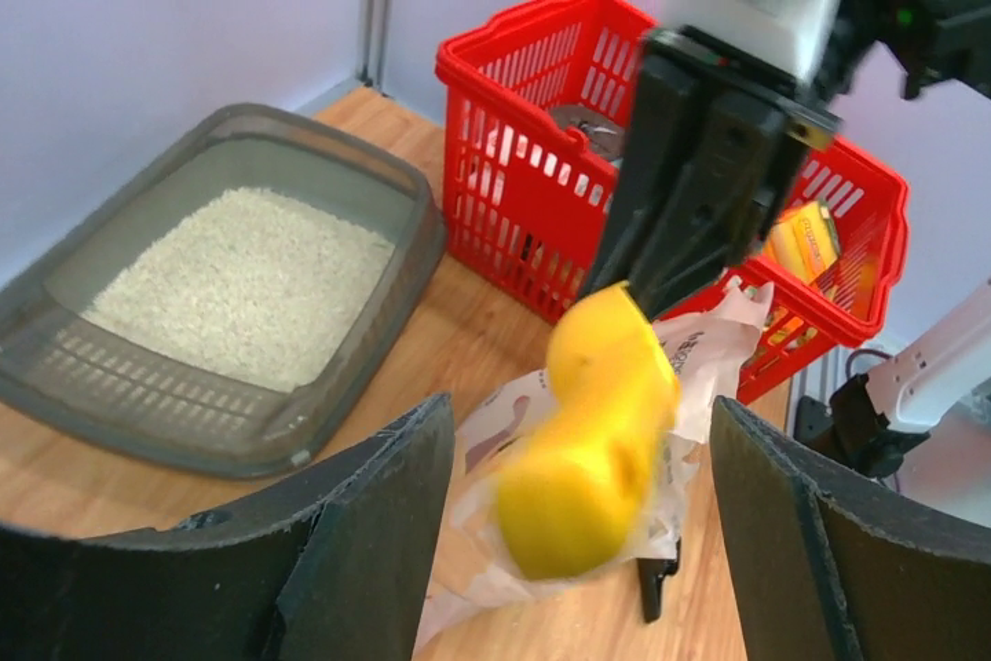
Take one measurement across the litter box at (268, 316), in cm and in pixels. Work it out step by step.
Actual size ≈ 25.8 cm
Opposite edges: (87, 219), (371, 372)
Size in the image = √((371 − 87)² + (372 − 219)²) = 323 px
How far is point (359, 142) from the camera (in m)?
0.587
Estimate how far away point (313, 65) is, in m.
0.774
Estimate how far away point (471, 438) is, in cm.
49.0
